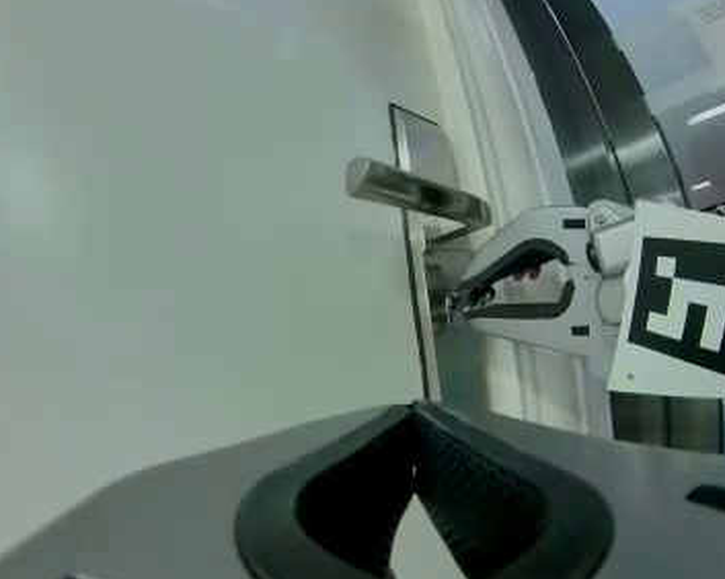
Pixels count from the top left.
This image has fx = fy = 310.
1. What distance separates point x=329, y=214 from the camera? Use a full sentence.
Along the camera's viewing axis, point x=329, y=214 is 216 mm out.
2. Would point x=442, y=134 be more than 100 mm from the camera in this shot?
Yes
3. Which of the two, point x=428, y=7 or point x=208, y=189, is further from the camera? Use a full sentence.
Of point x=428, y=7 and point x=208, y=189, the one farther from the camera is point x=428, y=7.
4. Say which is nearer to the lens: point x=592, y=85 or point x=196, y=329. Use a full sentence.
For point x=592, y=85 versus point x=196, y=329, closer to the camera is point x=196, y=329.
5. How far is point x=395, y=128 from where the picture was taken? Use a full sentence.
The distance from the camera to point x=395, y=128 comes out to 262 mm.
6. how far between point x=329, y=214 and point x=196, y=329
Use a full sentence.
distance from point x=329, y=214 to point x=196, y=329 is roughly 114 mm
